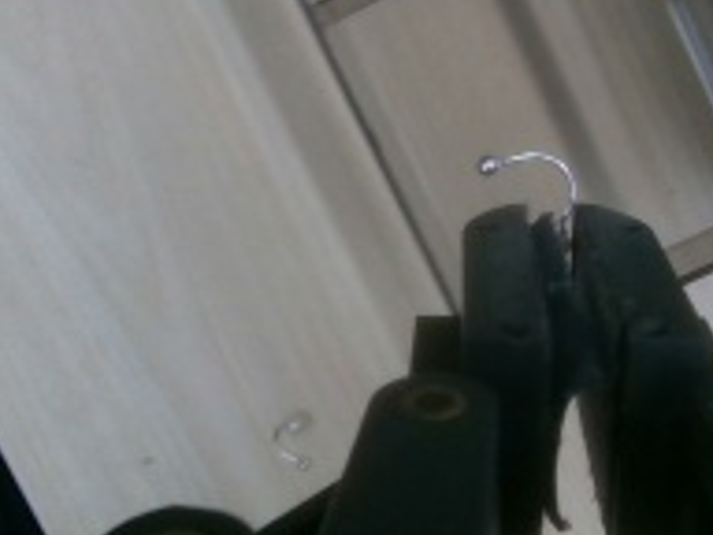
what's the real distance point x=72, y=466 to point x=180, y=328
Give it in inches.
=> around 2.1 inches
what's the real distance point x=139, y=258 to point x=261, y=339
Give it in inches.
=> around 1.7 inches
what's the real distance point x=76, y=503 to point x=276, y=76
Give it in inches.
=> around 5.5 inches
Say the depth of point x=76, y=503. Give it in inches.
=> around 10.1 inches
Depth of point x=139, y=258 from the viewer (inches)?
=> around 9.6 inches
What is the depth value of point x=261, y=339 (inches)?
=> around 9.6 inches
